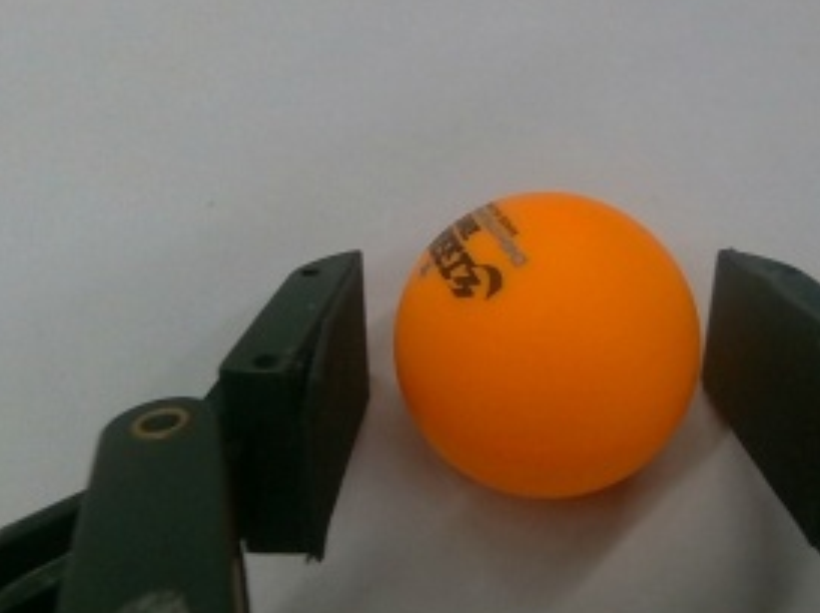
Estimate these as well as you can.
The real-world width of the orange ball at (548, 344) is close to 3.6 centimetres.
The orange ball at (548, 344) sits 7.2 centimetres from the camera.
